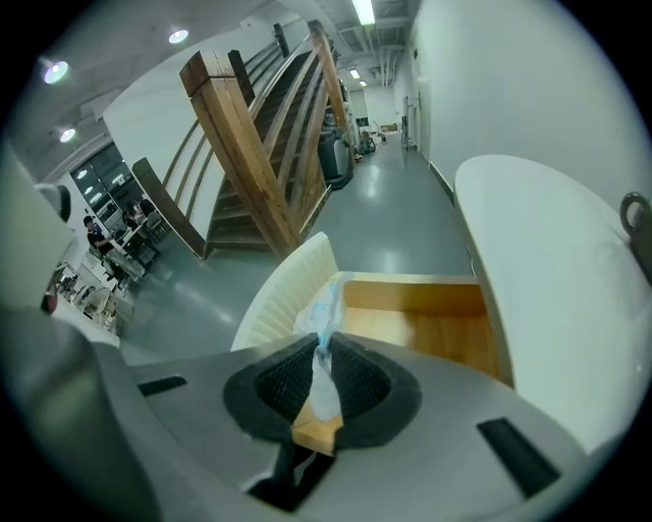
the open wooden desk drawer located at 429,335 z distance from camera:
21.8 centimetres
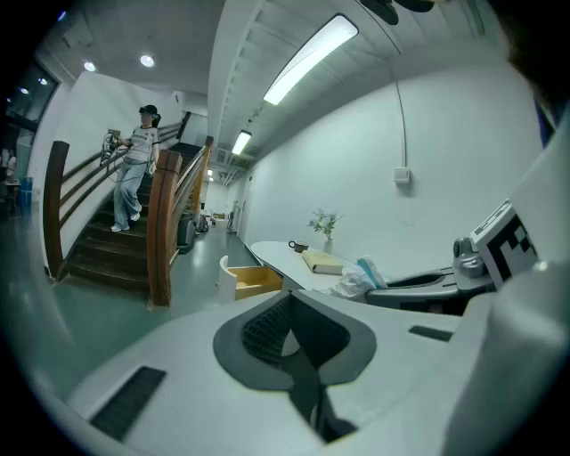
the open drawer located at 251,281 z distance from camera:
81.8 centimetres
